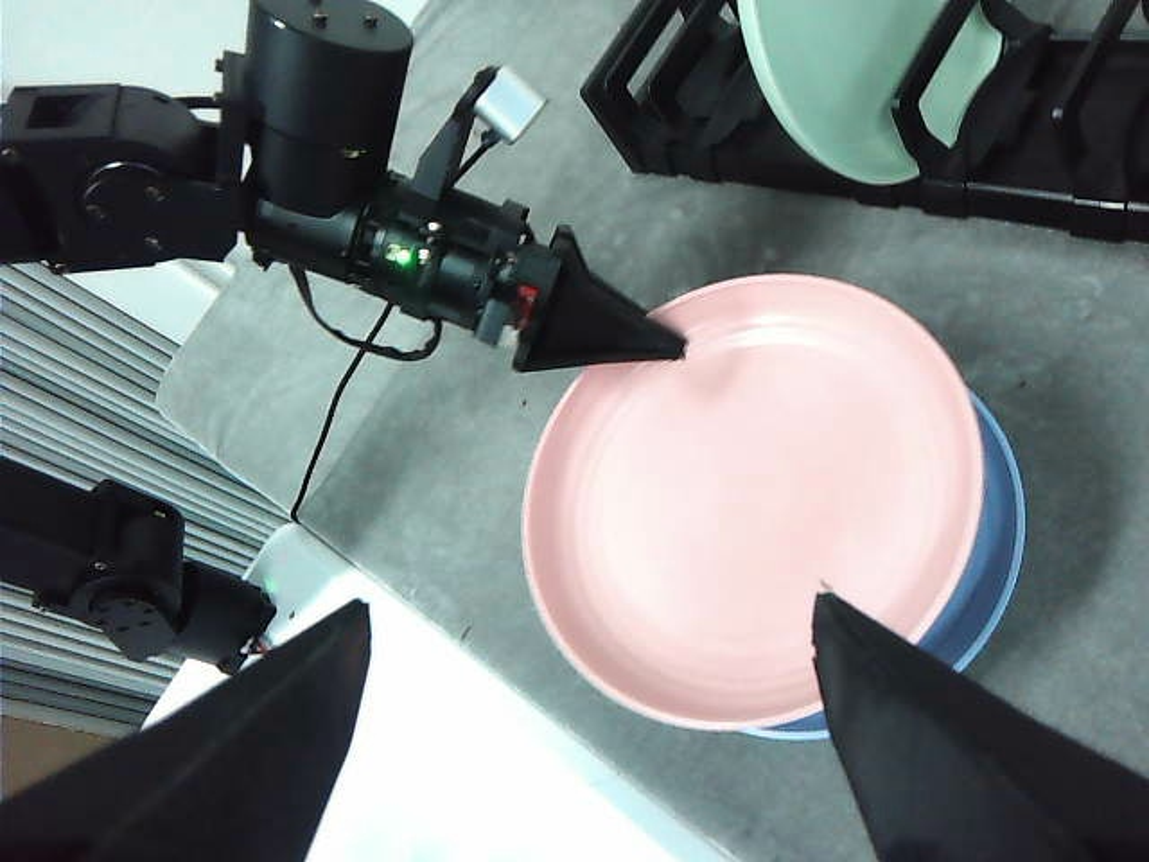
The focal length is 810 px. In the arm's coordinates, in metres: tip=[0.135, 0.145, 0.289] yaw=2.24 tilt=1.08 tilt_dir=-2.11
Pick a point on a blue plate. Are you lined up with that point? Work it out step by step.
Blue plate: pixel (959, 633)
Where the gripper would land if lowered straight down: (976, 848)
Gap right in the image ≈ 0.019 m (measured parallel to the ground, though from here the point appears left of the landing spot)
Gap up in the image ≈ 0.072 m
Image right, in the arm's axes = (cos(yaw), sin(yaw)) = (cos(2.24), sin(2.24)) = (-0.620, 0.784)
Image up, in the arm's axes = (-sin(yaw), cos(yaw)) = (-0.784, -0.620)
Move = gap right × image right + gap up × image up = 0.019 × (-0.620, 0.784) + 0.072 × (-0.784, -0.620) = (-0.068, -0.030) m
Target = tip + move = (0.135, 0.145) + (-0.068, -0.030) = (0.067, 0.115) m
Distance to move = √((-0.068)² + (-0.030)²) = 0.074 m
Lined up (within 0.02 m)? 0.074 ≥ 0.02, so no
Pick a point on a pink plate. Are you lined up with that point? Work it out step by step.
Pink plate: pixel (763, 471)
Where the gripper would land if lowered straight down: (976, 848)
Gap right in the image ≈ -0.036 m
Gap up in the image ≈ 0.141 m
Image right, in the arm's axes = (cos(yaw), sin(yaw)) = (cos(2.24), sin(2.24)) = (-0.620, 0.784)
Image up, in the arm's axes = (-sin(yaw), cos(yaw)) = (-0.784, -0.620)
Move = gap right × image right + gap up × image up = -0.036 × (-0.620, 0.784) + 0.141 × (-0.784, -0.620) = (-0.088, -0.116) m
Target = tip + move = (0.135, 0.145) + (-0.088, -0.116) = (0.047, 0.029) m
Distance to move = √((-0.088)² + (-0.116)²) = 0.146 m
Lined up (within 0.02 m)? 0.146 ≥ 0.02, so no
